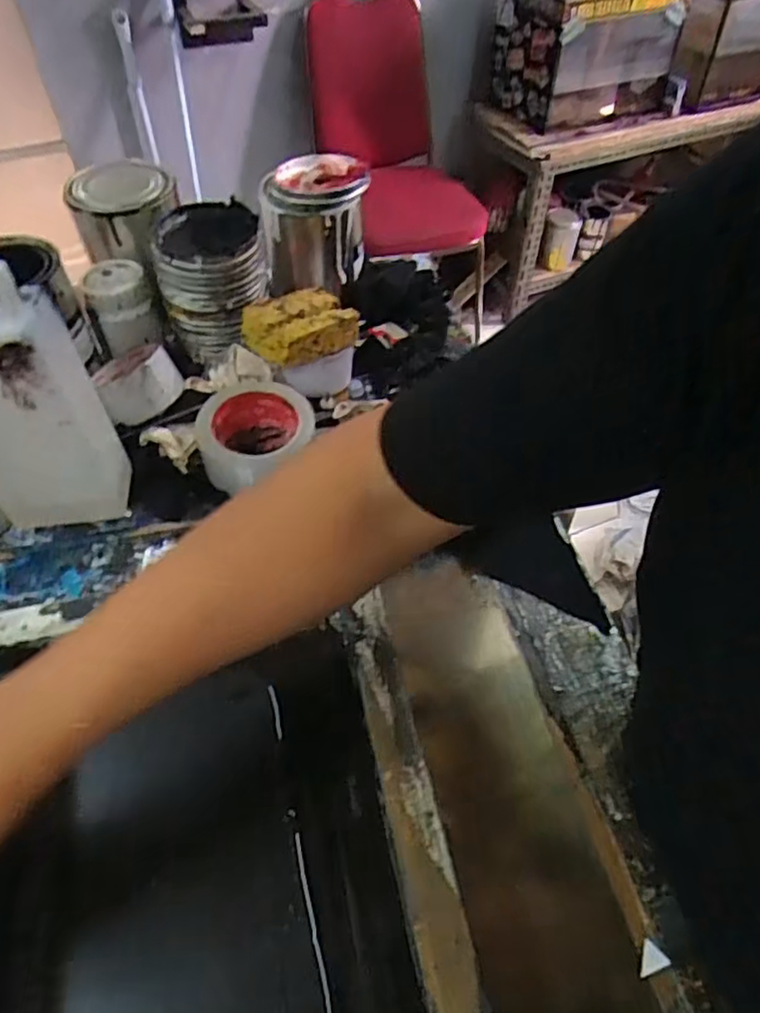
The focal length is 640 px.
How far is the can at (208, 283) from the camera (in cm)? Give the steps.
Endpoints: (206, 201), (206, 368)
Actual span ≈ 16.9 cm
Span in pixels = 368 - 201 = 167 px
Depth = focal length × actual span / span in pixels = 640 × 16.9 / 167 = 64.8 cm
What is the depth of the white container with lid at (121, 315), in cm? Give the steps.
Endpoints: (105, 261), (136, 349)
Actual span ≈ 9.5 cm
Span in pixels = √((136 - 105)² + (349 - 261)²) = 93 px
Depth = focal length × actual span / span in pixels = 640 × 9.5 / 93 = 65.4 cm
